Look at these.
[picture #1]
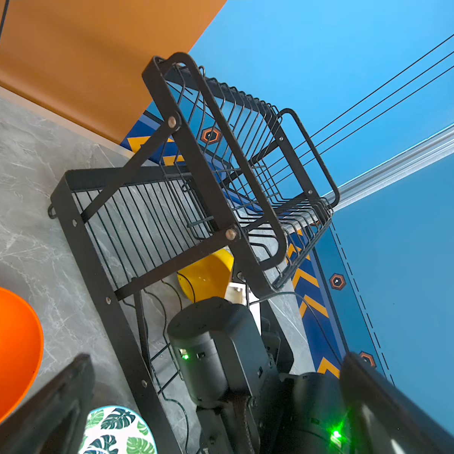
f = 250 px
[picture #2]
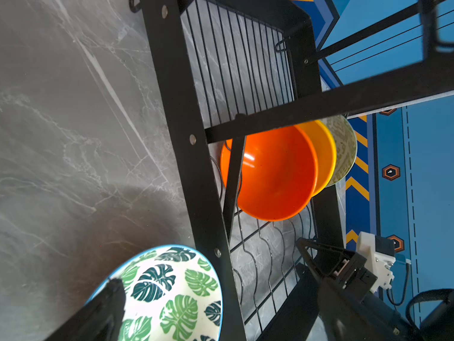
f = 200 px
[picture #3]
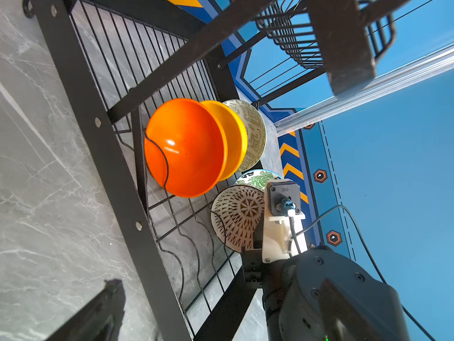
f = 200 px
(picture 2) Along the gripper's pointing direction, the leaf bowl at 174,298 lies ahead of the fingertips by 6.3 cm.
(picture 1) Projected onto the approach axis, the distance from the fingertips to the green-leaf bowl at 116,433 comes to 8.6 cm.
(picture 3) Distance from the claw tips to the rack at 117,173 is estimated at 14.3 cm.
